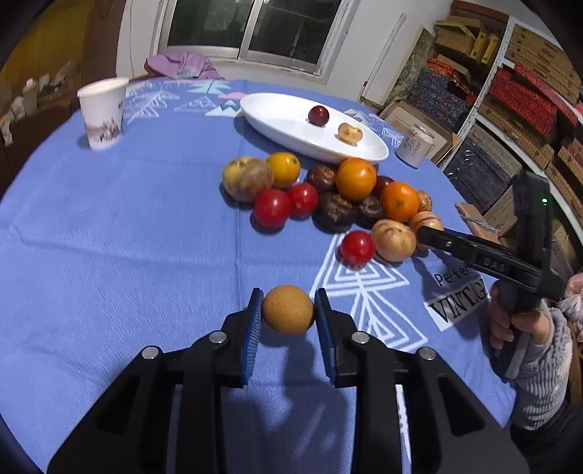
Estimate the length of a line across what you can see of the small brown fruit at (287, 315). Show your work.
True size ≈ 2.6 cm
Edges: (286, 284), (289, 335)
Size in pixels = sqrt((289 - 286)^2 + (335 - 284)^2) = 51 px
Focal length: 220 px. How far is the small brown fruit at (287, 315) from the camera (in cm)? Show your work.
Distance from the camera = focal length * true size / size in pixels = 220 * 2.6 / 51 = 11.2 cm
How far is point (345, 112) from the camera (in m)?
0.556
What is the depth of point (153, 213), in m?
0.163
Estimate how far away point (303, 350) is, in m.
0.129
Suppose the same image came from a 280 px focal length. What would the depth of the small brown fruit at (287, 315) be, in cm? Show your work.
Distance from the camera = focal length * true size / size in pixels = 280 * 2.6 / 51 = 14.3 cm
